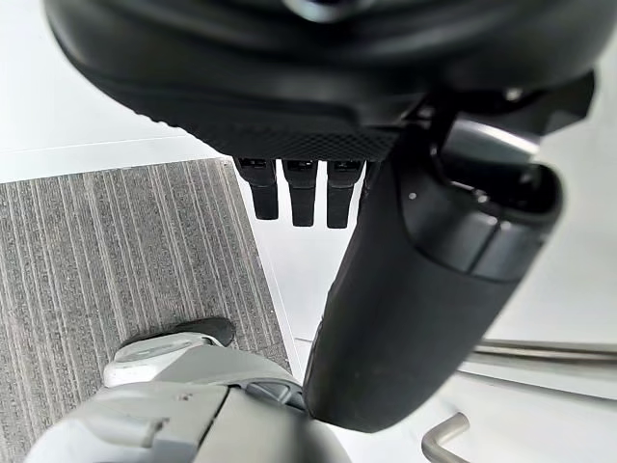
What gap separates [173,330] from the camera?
574mm

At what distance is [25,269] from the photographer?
0.513 meters

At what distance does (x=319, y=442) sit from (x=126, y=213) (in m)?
0.643

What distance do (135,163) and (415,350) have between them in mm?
685

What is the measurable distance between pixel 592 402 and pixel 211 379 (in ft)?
0.482

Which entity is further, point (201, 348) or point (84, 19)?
point (201, 348)

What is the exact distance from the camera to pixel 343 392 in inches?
2.93

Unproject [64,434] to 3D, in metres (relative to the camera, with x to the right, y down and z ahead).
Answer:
(-0.080, 0.058, 0.087)

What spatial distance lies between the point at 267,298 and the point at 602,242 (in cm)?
60.9

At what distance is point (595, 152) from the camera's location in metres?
0.088

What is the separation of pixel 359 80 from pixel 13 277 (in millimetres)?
728

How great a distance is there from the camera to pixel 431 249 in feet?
0.165

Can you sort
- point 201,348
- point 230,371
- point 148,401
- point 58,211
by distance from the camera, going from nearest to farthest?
point 148,401, point 230,371, point 201,348, point 58,211

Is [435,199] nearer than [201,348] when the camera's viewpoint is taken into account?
Yes

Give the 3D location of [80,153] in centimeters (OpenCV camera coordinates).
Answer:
(-42.8, -16.4, 50.4)

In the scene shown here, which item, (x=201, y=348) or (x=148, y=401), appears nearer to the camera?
(x=148, y=401)

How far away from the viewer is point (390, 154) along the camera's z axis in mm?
53

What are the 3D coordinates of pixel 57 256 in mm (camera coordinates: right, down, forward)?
(-497, 17, 534)

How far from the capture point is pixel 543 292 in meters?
0.111

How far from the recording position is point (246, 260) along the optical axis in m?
0.651

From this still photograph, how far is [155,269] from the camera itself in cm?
58.4

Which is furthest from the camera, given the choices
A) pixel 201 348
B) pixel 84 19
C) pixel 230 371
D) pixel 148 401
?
pixel 201 348

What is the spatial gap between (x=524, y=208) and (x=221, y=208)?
26.27 inches
